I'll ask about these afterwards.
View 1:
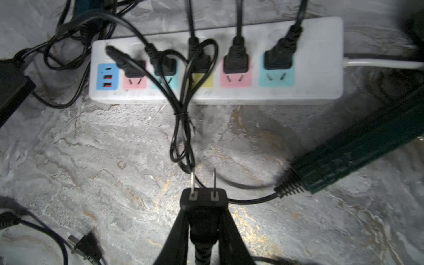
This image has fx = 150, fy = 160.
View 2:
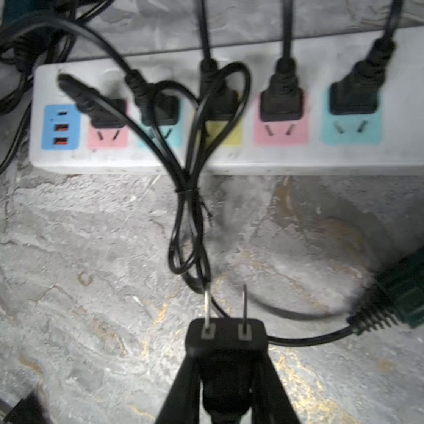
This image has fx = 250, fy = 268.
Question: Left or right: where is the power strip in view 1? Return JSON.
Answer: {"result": "right"}

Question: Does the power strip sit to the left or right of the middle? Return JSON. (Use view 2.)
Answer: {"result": "right"}

